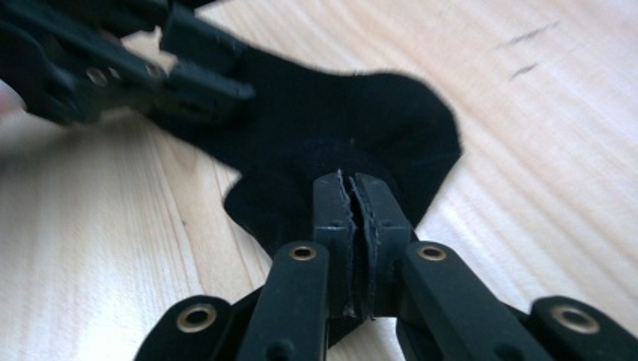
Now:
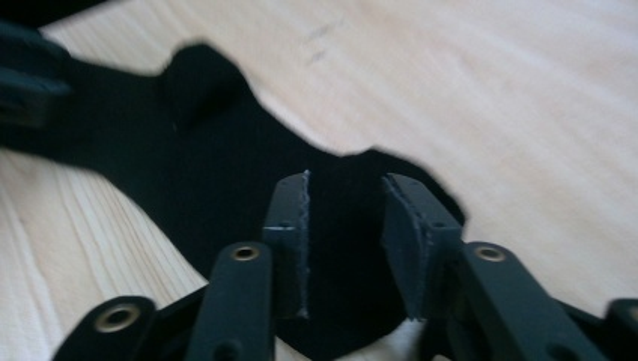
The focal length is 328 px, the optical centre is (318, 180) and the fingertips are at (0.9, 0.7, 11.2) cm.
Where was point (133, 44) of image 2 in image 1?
[294, 30]
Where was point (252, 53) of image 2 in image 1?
[437, 58]
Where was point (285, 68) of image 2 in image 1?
[482, 81]
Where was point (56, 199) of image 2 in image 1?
[216, 202]
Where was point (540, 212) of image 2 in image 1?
out of view
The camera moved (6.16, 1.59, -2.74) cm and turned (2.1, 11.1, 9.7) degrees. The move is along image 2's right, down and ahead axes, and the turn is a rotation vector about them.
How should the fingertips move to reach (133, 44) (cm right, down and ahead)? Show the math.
Same point in image 1: (294, 30)
Lens distortion: small
With the camera's turn undone = (294, 30) rotated by (-2.1, -11.1, -9.7) degrees = (205, 50)
Parallax in x = 205 − 133 = 72 px
Pixels from centre = 205 − 318 = -113 px
Depth = (focal length × move right − pixels from centre × move ahead) / parallax = (328 × 6.16 − (-113) × (-2.74)) / 72 = (2020.48 − 309.62) / 72 = 1710.86 / 72 = 23.8 cm
Right of the camera ≈ -13.6 cm
Down from the camera ≈ -10.0 cm
Offset = (right, down, depth) − fingertips = (-13.6, -10.0, 23.8) − (0.9, 0.7, 11.2) = (-14.5, -10.7, 12.6) cm
Is that point where the fingertips would close? no
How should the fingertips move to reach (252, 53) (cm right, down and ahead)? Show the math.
Same point in image 1: (437, 58)
Lens distortion: small
With the camera's turn undone = (437, 58) rotated by (-2.1, -11.1, -9.7) degrees = (349, 64)
Parallax in x = 349 − 252 = 97 px
Pixels from centre = 349 − 318 = 31 px
Depth = (focal length × move right − pixels from centre × move ahead) / parallax = (328 × 6.16 − 31 × (-2.74)) / 97 = (2020.48 − (-84.94)) / 97 = 2105.42 / 97 = 21.7 cm
Right of the camera = (x − centre x) × depth / focal length = (252 − 318) × 21.7 / 328 = -4.4 cm
Down from the camera = (y − centre y) × depth / focal length = (53 − 180) × 21.7 / 328 = -8.4 cm
Offset = (right, down, depth) − fingertips = (-4.4, -8.4, 21.7) − (0.9, 0.7, 11.2) = (-5.3, -9.1, 10.5) cm
Is that point where the fingertips would close? no
